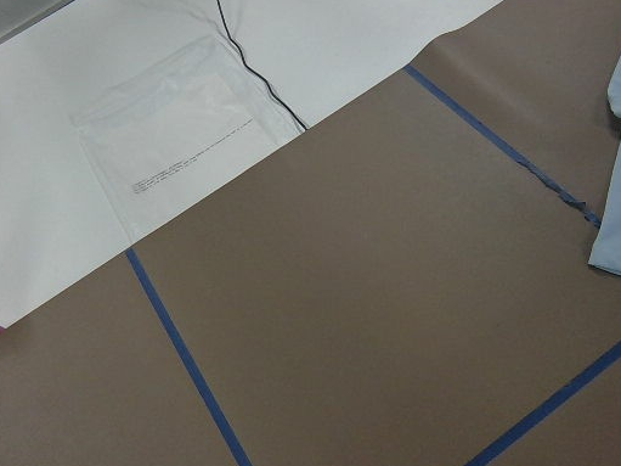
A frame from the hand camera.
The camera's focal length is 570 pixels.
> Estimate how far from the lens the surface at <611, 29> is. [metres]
The depth is 0.662 m.
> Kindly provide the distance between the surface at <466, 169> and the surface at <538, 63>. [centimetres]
Somewhere around 17.1 cm.
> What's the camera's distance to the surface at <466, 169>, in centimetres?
Somewhere near 60.7 cm.
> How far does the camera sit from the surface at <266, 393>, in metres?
That's 0.529 m.
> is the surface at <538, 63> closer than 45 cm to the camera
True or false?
False.
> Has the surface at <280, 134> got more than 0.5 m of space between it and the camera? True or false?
True.
